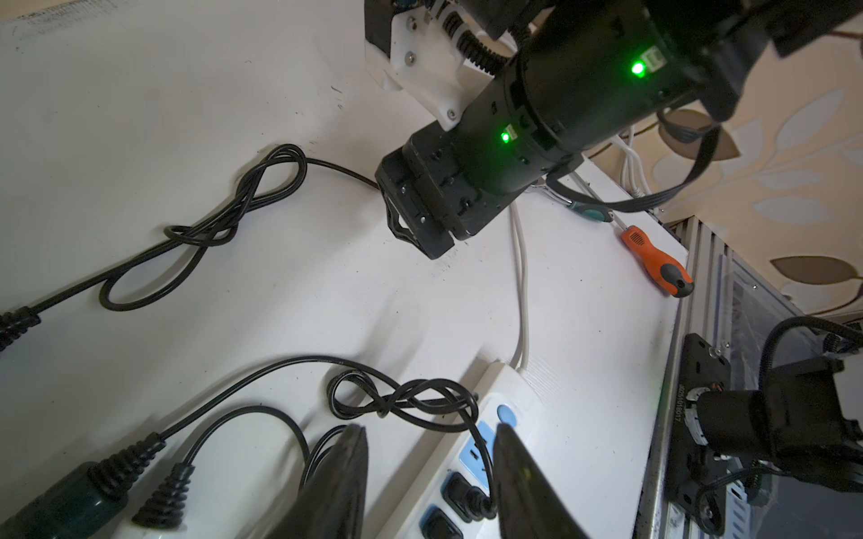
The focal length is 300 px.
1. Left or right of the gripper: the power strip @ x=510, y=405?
Right
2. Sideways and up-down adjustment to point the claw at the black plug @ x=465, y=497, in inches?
Right by 0.9 inches, then down by 5.2 inches
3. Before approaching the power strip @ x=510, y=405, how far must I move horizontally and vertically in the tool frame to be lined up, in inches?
Right by 2.7 inches, then down by 4.9 inches
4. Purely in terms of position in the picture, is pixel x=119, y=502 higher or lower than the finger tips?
Lower
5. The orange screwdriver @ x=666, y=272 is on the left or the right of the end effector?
Right
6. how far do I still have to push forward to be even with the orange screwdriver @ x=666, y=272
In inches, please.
11.2 inches
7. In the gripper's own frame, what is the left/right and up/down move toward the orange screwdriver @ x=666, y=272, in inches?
Right by 12.1 inches, then down by 3.6 inches
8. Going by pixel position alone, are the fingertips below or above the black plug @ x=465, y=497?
Above
